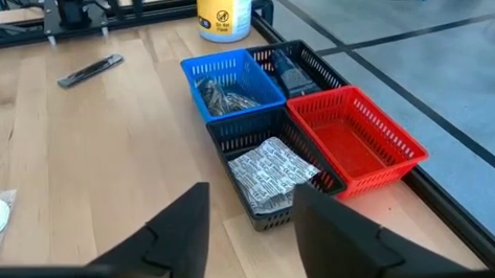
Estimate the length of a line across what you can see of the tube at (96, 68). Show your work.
Physical size: about 12.7 cm
Edge pixels: (59, 86), (121, 56)
Apparent size = sqrt((121 - 59)^2 + (86 - 56)^2) = 69 px
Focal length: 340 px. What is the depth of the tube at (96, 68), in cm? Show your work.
Depth = focal length * physical size / apparent size = 340 * 12.7 / 69 = 62.6 cm
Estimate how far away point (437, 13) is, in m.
2.71
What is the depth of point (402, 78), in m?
2.04
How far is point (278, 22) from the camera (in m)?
2.61
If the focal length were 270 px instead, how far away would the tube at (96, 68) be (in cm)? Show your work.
Depth = focal length * physical size / apparent size = 270 * 12.7 / 69 = 49.7 cm
